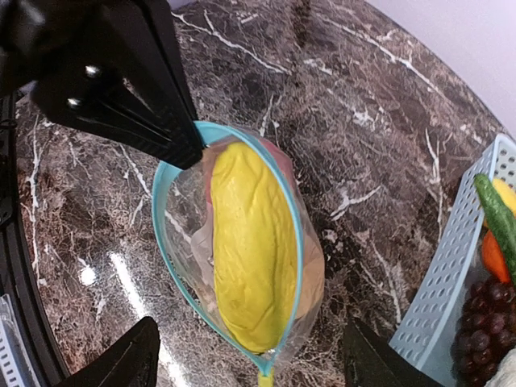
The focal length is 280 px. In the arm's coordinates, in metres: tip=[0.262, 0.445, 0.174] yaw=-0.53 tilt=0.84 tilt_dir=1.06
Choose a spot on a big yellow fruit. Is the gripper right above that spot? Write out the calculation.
Big yellow fruit: pixel (253, 227)
Going straight down, the gripper lands at: (253, 326)
Error right in the image ≈ 0.001 m
Error up in the image ≈ 0.045 m
Image right, in the arm's axes = (cos(yaw), sin(yaw)) = (cos(-0.53), sin(-0.53)) = (0.863, -0.506)
Image up, in the arm's axes = (-sin(yaw), cos(yaw)) = (0.506, 0.863)
Move = error right × image right + error up × image up = 0.001 × (0.863, -0.506) + 0.045 × (0.506, 0.863) = (0.024, 0.038) m
Goal = tip + move = (0.262, 0.445) + (0.024, 0.038) = (0.286, 0.483) m
Length of the move = √(0.024² + 0.038²) = 0.045 m
Lined up (within 0.02 m)? 0.045 ≥ 0.02, so no
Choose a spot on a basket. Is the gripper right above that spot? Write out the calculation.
Basket: pixel (423, 338)
Going straight down, the gripper lands at: (253, 326)
Error right in the image ≈ 0.133 m
Error up in the image ≈ -0.030 m
Image right, in the arm's axes = (cos(yaw), sin(yaw)) = (cos(-0.53), sin(-0.53)) = (0.863, -0.506)
Image up, in the arm's axes = (-sin(yaw), cos(yaw)) = (0.506, 0.863)
Move = error right × image right + error up × image up = 0.133 × (0.863, -0.506) + (-0.030) × (0.506, 0.863) = (0.100, -0.093) m
Goal = tip + move = (0.262, 0.445) + (0.100, -0.093) = (0.362, 0.352) m
Length of the move = √(0.100² + (-0.093)²) = 0.137 m
Lined up (within 0.02 m)? 0.137 ≥ 0.02, so no
